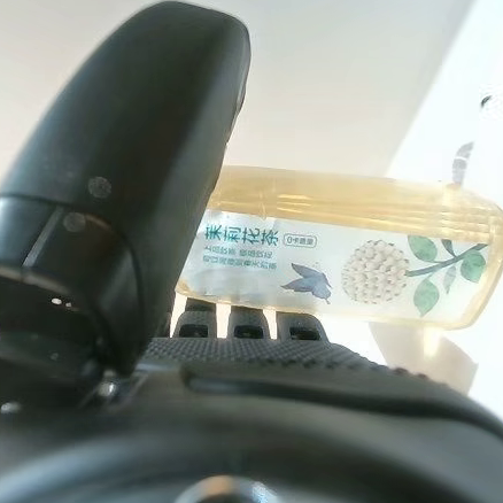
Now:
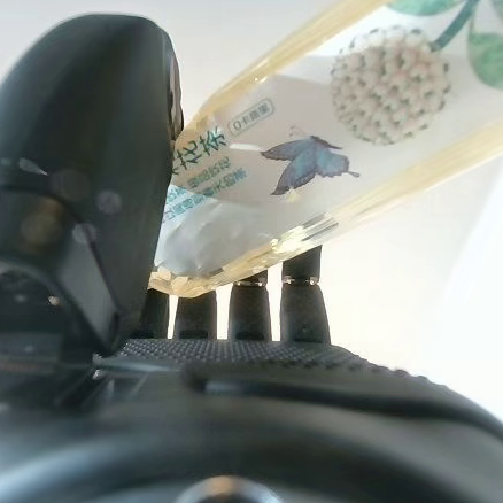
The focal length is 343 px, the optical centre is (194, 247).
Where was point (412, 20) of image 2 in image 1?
moved
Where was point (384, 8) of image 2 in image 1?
moved
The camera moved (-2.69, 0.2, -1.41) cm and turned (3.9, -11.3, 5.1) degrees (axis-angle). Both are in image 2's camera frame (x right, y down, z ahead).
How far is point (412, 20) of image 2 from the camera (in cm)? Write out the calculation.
Same point in image 1: it moved, so can't triangulate
Depth by eye ≈ 7.6 cm
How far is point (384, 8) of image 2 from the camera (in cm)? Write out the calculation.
Same point in image 1: it moved, so can't triangulate
Depth by eye ≈ 7.7 cm
